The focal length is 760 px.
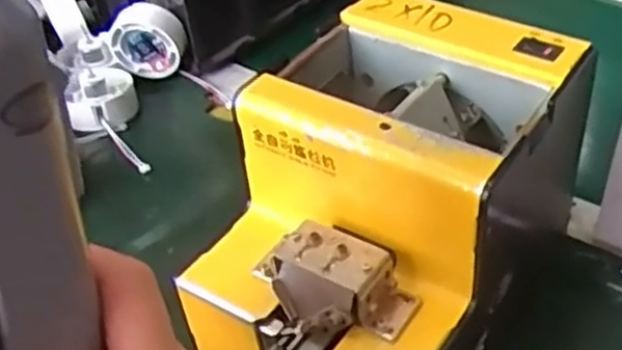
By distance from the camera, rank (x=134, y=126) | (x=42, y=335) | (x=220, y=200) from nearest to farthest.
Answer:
1. (x=42, y=335)
2. (x=220, y=200)
3. (x=134, y=126)

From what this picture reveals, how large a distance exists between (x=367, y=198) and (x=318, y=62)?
85mm

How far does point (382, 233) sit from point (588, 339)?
5.67 inches

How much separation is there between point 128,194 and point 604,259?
1.026 feet

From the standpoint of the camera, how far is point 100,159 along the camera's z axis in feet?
1.883

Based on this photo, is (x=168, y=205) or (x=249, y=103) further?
(x=168, y=205)

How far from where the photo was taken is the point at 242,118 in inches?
13.37

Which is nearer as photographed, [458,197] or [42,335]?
[42,335]

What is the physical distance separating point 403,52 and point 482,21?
42 millimetres

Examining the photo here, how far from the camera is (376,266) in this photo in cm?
31.1

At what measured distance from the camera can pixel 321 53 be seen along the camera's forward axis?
375mm

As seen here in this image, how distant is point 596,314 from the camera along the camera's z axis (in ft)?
1.320

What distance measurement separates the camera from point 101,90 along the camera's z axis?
22.79 inches

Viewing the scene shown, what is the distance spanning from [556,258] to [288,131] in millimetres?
192

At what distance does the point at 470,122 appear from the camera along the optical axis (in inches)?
14.99

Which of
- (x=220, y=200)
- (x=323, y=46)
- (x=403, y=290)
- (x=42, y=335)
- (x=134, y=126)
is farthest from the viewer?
(x=134, y=126)

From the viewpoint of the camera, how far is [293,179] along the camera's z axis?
34.6 centimetres

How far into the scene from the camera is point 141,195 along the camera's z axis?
0.523m

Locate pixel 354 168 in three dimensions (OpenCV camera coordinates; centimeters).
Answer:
(1.9, -0.3, 32.0)

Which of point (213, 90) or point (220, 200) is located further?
point (213, 90)

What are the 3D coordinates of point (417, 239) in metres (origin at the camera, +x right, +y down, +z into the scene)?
(0.045, 0.027, 0.318)

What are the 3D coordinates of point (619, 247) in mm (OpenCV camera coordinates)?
(177, 42, 419)

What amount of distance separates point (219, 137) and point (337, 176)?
0.248m
